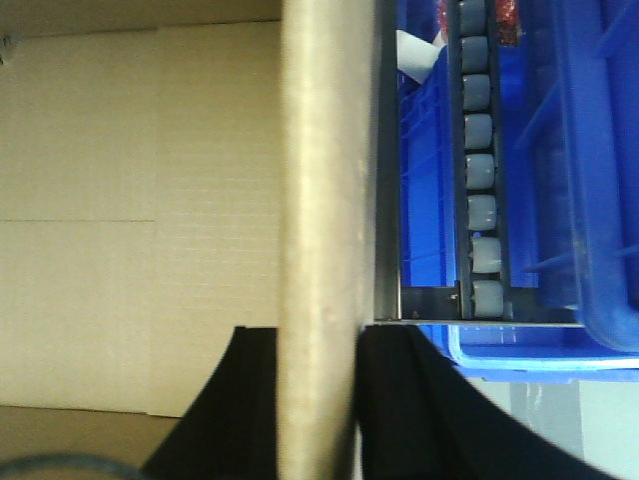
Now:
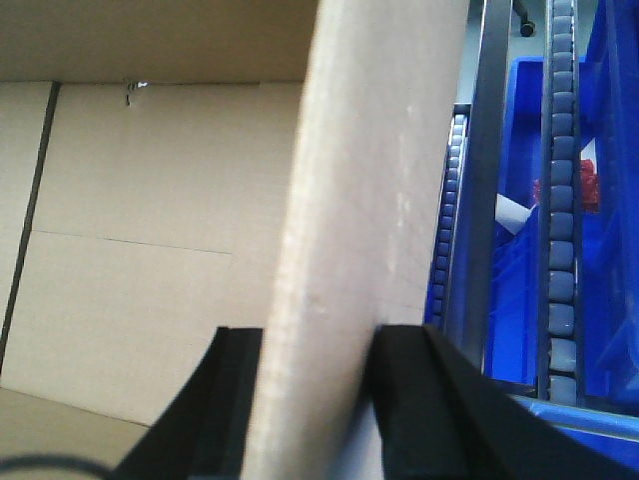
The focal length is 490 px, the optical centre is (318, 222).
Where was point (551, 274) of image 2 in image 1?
[468, 159]
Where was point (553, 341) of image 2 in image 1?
[475, 242]
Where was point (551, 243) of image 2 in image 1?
[466, 118]
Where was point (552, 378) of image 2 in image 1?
[476, 285]
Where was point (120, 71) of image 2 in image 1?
out of view
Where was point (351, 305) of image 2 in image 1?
moved
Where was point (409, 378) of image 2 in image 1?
on the gripper
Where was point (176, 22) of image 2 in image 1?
out of view
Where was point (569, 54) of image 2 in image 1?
out of view
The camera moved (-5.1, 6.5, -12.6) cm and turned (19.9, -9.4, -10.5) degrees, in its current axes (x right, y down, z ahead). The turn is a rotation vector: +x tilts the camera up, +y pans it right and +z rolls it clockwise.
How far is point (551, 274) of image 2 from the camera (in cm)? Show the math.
Same point in image 1: (468, 159)
Lens distortion: small
With the camera's turn undone = (468, 159) rotated by (-19.9, 9.4, 10.5) degrees = (561, 372)
Disparity in y = 372 - 274 = 98 px
Pixels from centre = 372 - 222 = 150 px
Depth = (focal length × move down - pixels from centre × move ahead) / disparity = (490 × 6.5 - 150 × (-12.6)) / 98 = (3185 - (-1890)) / 98 = 5075 / 98 = 51.8 cm
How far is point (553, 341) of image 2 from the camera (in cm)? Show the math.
Same point in image 1: (475, 242)
Lens distortion: small
With the camera's turn undone = (475, 242) rotated by (-19.9, 9.4, 10.5) degrees = (565, 473)
Disparity in y = 473 - 341 = 132 px
Pixels from centre = 473 - 222 = 251 px
Depth = (focal length × move down - pixels from centre × move ahead) / disparity = (490 × 6.5 - 251 × (-12.6)) / 132 = (3185 - (-3162.6)) / 132 = 6347.6 / 132 = 48.1 cm
